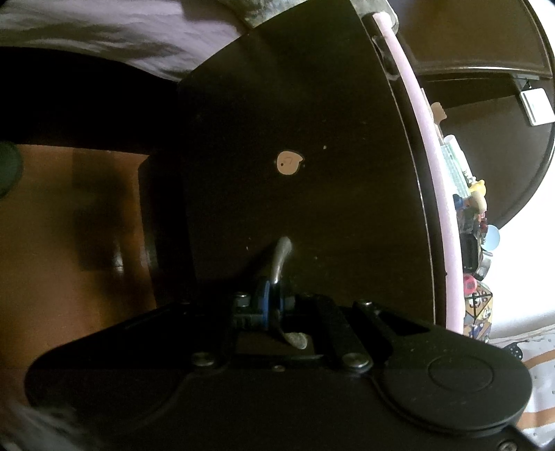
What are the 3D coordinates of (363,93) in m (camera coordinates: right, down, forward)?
(0.045, -0.072, 0.123)

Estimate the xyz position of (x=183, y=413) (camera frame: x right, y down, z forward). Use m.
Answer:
(-0.019, 0.037, 0.039)

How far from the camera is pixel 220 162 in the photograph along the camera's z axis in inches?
7.42

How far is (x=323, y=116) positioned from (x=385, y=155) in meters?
0.042

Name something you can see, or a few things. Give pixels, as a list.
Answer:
- stiff metal handle [281,257]

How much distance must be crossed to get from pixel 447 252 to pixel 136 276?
0.475 metres

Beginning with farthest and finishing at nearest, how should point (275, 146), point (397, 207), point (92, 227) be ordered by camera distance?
point (92, 227), point (275, 146), point (397, 207)

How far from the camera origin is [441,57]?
0.990 feet

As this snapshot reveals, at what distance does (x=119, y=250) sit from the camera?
1.315 feet

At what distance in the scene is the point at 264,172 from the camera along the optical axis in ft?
0.565

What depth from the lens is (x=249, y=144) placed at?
0.176 metres

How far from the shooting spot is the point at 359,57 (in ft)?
0.395

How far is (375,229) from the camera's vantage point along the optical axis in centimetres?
12.8

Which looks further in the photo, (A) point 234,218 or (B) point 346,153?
(A) point 234,218

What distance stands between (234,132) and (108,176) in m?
0.354

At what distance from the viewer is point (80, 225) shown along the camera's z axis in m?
0.341

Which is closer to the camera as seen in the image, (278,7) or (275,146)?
(275,146)

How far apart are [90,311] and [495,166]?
0.827 m
